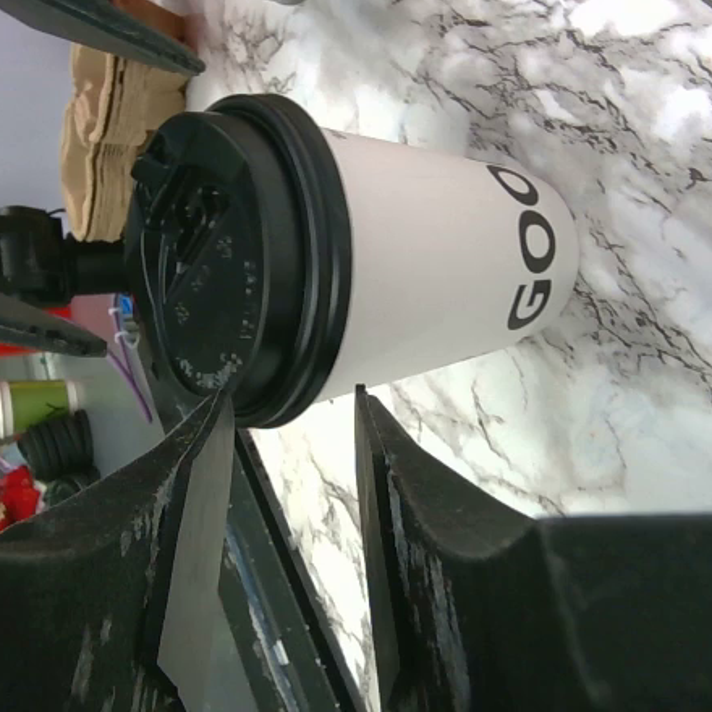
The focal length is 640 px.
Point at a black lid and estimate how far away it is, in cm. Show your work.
Location: (240, 219)
Endpoints: (239, 97), (239, 423)
Apparent size = 423 − 97 = 326 px
True size ≈ 8.3 cm
Depth = focal length × true size / apparent size = 640 × 8.3 / 326 = 16.3 cm
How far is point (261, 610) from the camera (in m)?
0.46
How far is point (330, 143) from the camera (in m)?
0.15
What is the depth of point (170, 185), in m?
0.17
